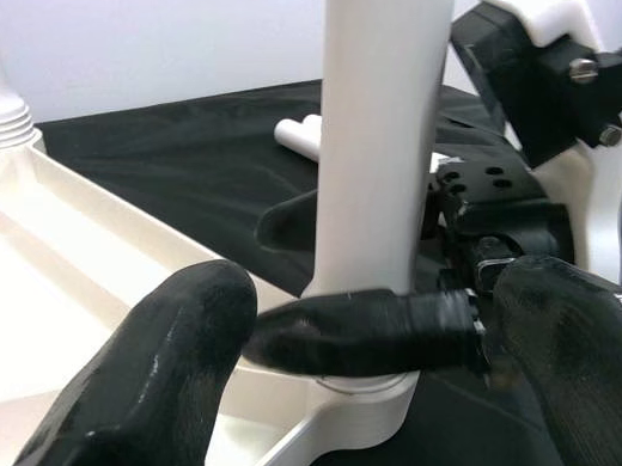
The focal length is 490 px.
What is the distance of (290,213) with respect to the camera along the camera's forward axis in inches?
8.53

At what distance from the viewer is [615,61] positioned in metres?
0.117

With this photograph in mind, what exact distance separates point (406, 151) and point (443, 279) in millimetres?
57

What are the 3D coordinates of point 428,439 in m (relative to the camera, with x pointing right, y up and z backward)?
(0.049, -0.086, -0.197)

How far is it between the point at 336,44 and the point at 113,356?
0.100 meters

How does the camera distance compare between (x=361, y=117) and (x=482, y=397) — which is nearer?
(x=361, y=117)

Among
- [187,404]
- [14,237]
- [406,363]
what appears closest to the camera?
[187,404]

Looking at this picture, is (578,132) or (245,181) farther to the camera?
(245,181)

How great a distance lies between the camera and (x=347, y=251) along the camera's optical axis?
0.153m

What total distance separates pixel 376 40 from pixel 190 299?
0.085m

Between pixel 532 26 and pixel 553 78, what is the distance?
1.4cm

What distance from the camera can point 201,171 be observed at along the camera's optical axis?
1.359ft

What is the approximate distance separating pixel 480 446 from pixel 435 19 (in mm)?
163

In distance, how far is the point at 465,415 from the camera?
0.676 ft

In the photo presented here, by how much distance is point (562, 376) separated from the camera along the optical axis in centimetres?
7.4

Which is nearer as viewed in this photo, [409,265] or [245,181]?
[409,265]

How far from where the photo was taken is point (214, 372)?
0.079 meters

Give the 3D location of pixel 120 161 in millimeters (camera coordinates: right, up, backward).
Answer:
(-160, 59, -419)

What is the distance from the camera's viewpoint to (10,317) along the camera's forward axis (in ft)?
0.805

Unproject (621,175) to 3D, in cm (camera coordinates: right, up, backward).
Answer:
(8.7, 1.6, -13.3)

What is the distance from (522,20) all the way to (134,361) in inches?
4.80

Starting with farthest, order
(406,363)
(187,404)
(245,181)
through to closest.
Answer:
(245,181), (406,363), (187,404)

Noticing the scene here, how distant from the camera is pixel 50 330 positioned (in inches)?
9.35
